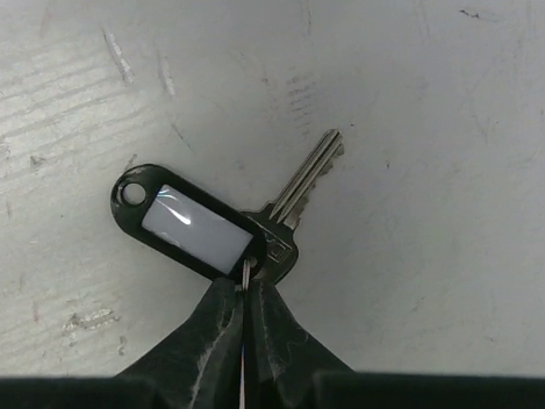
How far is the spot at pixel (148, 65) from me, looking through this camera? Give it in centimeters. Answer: About 13.4 cm from the camera.
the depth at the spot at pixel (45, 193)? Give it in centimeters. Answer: The spot at pixel (45, 193) sits about 13.7 cm away.
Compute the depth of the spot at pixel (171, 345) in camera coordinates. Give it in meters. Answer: Depth: 0.090 m.
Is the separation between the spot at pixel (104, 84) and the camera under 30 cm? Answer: yes
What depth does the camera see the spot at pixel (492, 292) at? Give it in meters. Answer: Close to 0.173 m.
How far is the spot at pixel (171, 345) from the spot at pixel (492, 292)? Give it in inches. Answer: Estimated: 4.9 in.
